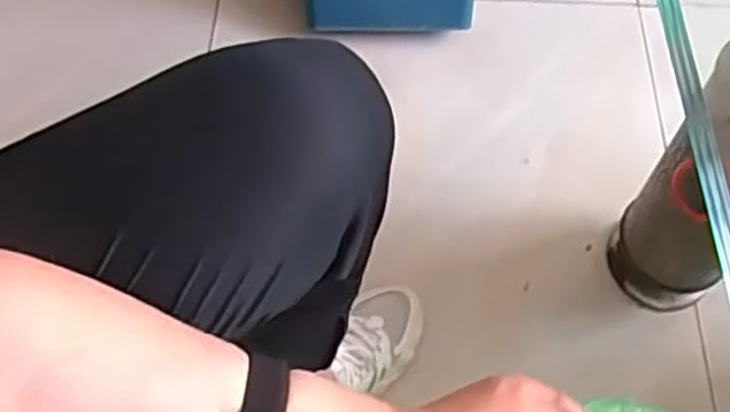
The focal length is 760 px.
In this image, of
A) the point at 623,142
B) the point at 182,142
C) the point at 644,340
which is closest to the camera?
the point at 182,142

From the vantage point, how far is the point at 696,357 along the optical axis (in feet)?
2.797

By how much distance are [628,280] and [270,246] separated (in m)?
0.579

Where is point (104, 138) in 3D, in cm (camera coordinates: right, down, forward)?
(-14.4, -3.9, 43.6)

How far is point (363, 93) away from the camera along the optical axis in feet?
1.330

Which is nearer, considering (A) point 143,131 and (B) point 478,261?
(A) point 143,131

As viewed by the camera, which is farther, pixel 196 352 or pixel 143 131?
pixel 143 131

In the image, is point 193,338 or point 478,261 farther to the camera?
point 478,261

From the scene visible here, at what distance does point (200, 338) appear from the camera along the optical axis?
391 millimetres

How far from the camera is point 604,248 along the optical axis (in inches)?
34.91

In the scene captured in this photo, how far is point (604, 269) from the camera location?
0.878m

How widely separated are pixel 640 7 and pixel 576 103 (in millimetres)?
188

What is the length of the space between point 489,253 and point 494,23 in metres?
0.333

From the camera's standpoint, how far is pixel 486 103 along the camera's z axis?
972 mm

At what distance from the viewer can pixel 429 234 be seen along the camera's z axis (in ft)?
2.937

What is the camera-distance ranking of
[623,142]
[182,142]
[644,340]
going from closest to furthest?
[182,142] → [644,340] → [623,142]

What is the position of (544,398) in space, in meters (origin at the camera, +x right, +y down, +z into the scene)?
(0.097, 0.102, 0.414)

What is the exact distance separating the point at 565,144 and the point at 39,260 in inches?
28.22

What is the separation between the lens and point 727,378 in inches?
34.08

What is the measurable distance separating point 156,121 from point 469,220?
536 millimetres

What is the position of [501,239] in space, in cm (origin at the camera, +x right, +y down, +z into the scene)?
(16.2, 3.8, 89.1)

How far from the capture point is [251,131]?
1.346 feet

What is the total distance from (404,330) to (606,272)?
25.6 centimetres
